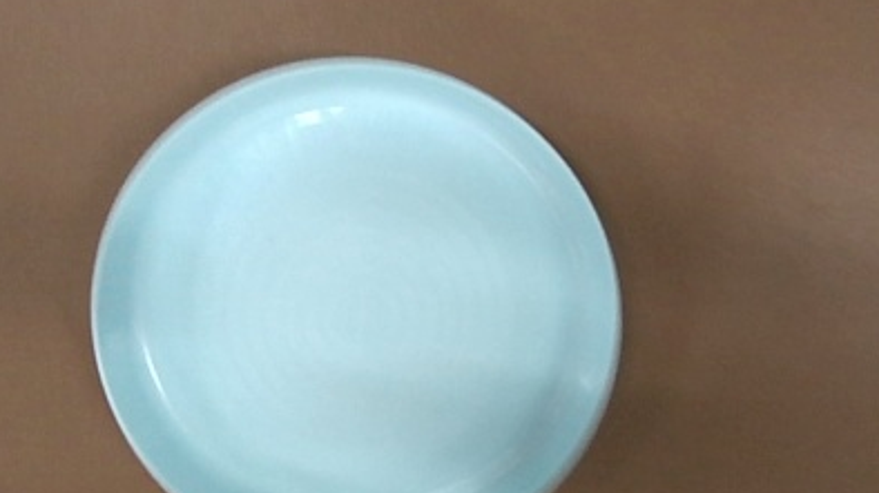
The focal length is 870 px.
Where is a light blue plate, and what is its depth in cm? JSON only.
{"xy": [358, 286], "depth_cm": 31.6}
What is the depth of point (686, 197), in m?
0.321
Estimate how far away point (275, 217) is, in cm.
30.9
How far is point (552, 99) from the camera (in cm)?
30.9
